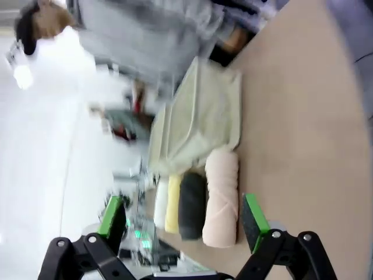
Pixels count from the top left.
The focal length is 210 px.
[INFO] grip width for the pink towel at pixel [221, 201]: 7 cm.
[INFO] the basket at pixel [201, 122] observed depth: 48 cm.
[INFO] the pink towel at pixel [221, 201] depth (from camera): 44 cm.
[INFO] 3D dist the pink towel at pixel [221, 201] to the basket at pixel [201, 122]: 18 cm.
